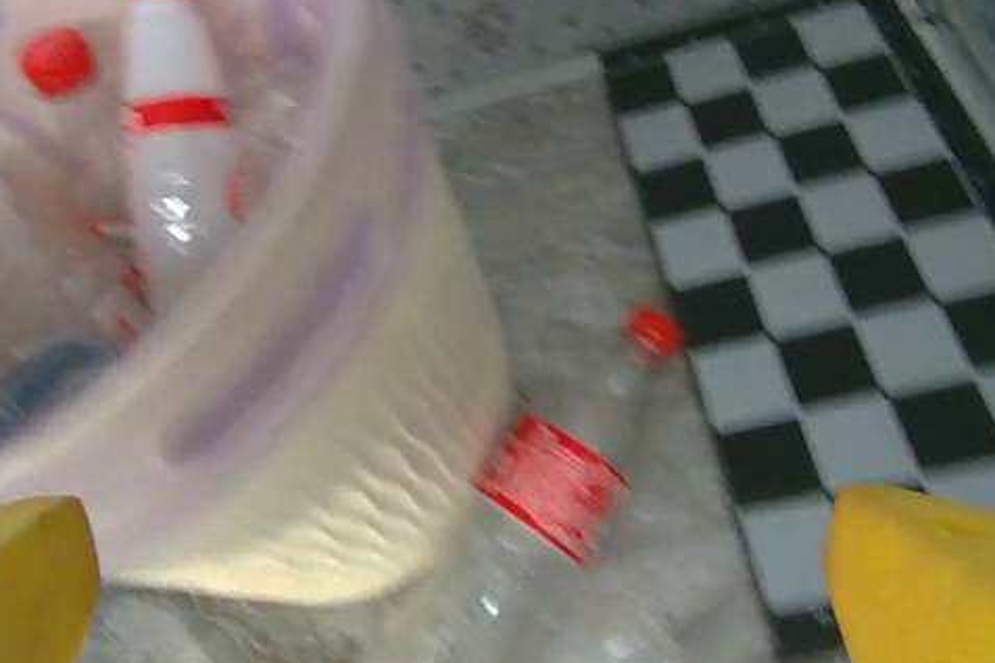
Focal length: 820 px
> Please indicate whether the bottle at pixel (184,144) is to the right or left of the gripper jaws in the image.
Left
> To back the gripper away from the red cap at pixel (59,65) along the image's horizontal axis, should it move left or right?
Right
